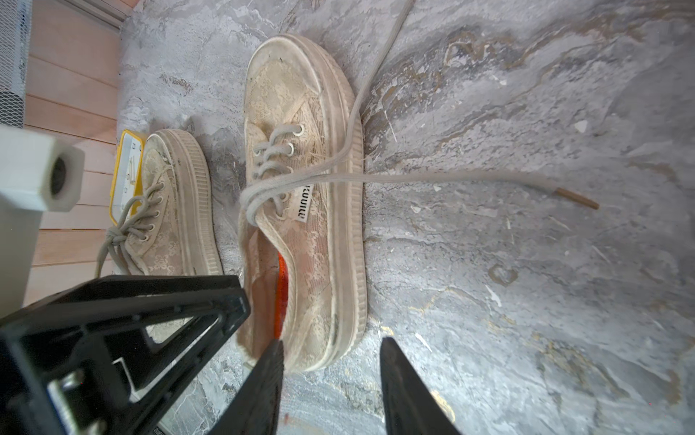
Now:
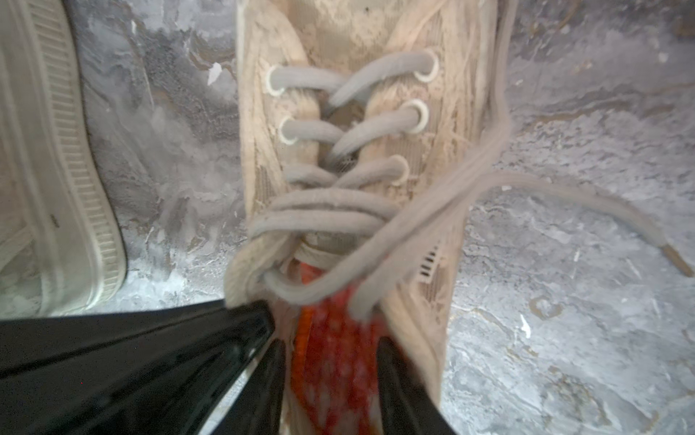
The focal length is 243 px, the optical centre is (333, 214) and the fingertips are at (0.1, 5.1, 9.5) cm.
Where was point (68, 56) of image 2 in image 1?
[207, 187]
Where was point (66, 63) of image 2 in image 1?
[206, 190]
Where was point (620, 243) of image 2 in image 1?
[537, 206]
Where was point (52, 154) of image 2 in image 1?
[197, 235]
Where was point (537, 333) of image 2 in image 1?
[506, 300]
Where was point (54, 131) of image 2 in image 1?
[199, 223]
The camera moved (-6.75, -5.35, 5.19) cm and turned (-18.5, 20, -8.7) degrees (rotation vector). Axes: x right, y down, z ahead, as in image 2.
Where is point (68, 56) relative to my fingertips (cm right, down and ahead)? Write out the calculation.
Match in image 1: (207, 187)
Lens distortion: small, but non-square pixels can throw off triangulation
Depth by eye ≈ 16.1 cm
Right of the camera ≈ -17.6 cm
Down from the camera ≈ -9.8 cm
Offset = (right, down, depth) − fingertips = (-17.6, -9.8, 16.1) − (0.1, 5.1, 9.5) = (-17.7, -14.9, 6.6) cm
Between the fingers? no
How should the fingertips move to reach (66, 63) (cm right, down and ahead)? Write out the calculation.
Match in image 1: (206, 190)
Lens distortion: small, but non-square pixels can throw off triangulation
Depth by eye ≈ 16.0 cm
Right of the camera ≈ -17.6 cm
Down from the camera ≈ -9.3 cm
Offset = (right, down, depth) − fingertips = (-17.6, -9.3, 16.0) − (0.1, 5.1, 9.5) = (-17.7, -14.4, 6.5) cm
Between the fingers? no
